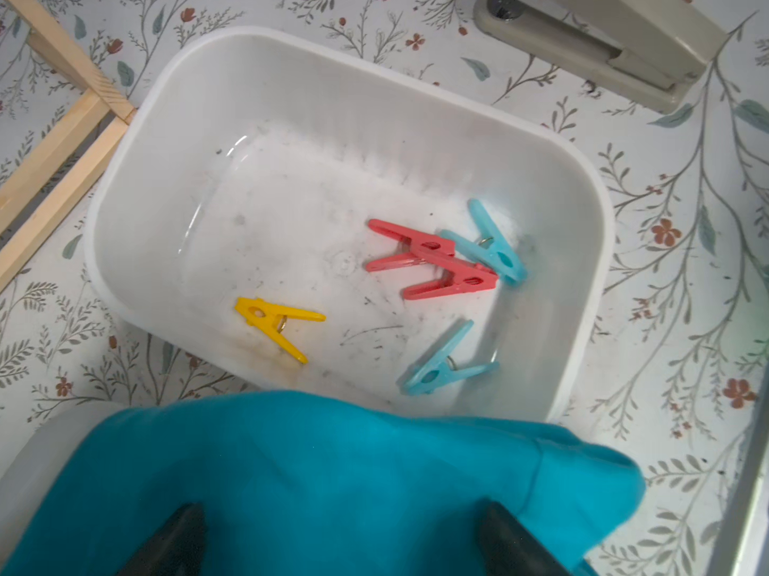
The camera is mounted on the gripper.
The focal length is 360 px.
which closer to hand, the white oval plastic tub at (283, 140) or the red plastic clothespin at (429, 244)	red plastic clothespin
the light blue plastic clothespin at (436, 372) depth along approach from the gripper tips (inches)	4.5
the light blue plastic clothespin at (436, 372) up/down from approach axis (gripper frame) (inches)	1.4 down
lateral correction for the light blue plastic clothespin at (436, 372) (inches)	2.3 right
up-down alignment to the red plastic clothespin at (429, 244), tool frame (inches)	1.0 up
